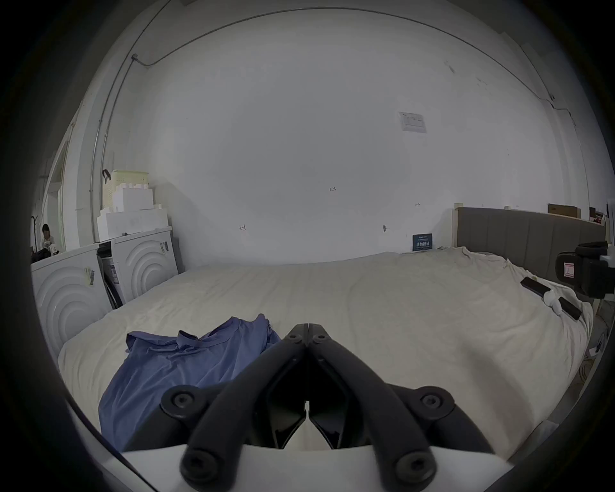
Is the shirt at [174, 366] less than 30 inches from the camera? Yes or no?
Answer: Yes.
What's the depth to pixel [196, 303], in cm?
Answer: ~63.5 centimeters.
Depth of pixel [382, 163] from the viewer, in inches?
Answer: ~42.5 inches.
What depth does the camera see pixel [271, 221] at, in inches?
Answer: ~47.3 inches.
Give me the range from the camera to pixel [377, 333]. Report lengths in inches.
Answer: ~16.4 inches.
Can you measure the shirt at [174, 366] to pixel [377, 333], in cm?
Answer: ~52.6 centimeters.
